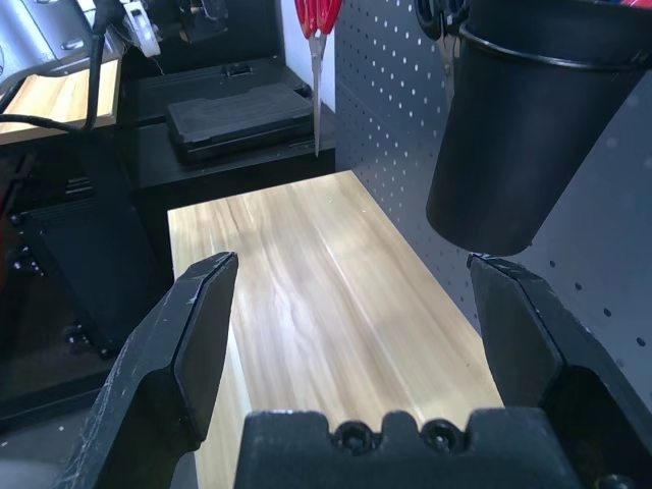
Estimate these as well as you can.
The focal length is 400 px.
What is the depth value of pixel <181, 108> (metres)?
0.976
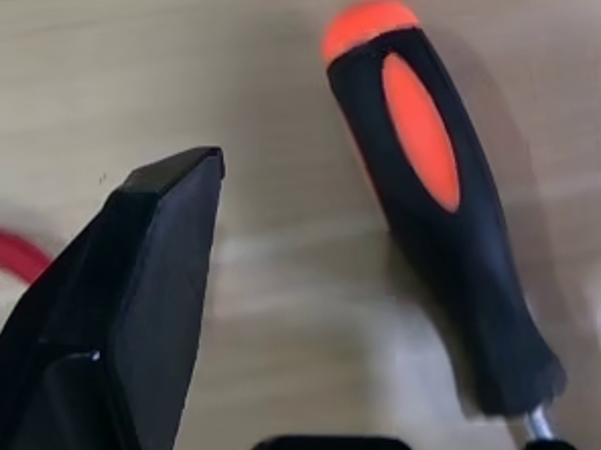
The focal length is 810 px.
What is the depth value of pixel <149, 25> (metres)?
0.180
